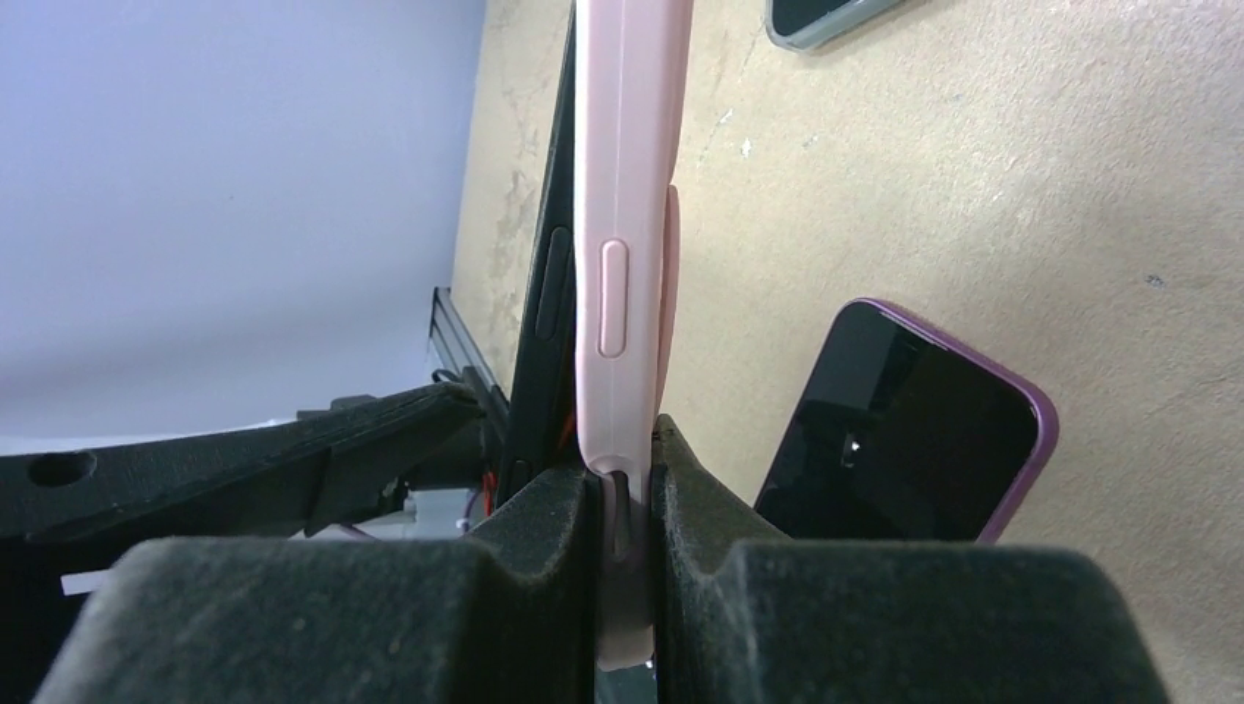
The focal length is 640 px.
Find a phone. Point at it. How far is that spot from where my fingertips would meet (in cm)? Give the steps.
Where the fingertips would meet: pixel (627, 427), depth: about 15.0 cm
Phone: pixel (921, 431), depth: about 17.1 cm
Forward = object depth - fingertip depth = 17.1 - 15.0 = 2.1 cm
Right of the fingertips: about 7.9 cm
Down from the fingertips: about 0.3 cm
Straight-line distance = sqrt(forward^2 + right^2 + down^2) = sqrt(2.1^2 + 7.9^2 + 0.3^2) = 8.2 cm
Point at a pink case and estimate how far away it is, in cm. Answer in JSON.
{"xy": [633, 35], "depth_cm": 7.3}
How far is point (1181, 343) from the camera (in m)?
0.126
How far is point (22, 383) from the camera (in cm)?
60.9
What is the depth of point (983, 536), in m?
0.156
